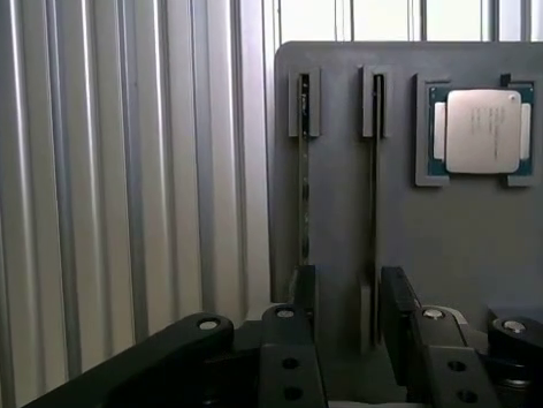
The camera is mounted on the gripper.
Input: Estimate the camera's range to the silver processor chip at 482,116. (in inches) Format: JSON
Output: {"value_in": 8.9}
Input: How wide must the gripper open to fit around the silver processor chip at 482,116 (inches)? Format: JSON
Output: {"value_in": 1.5}
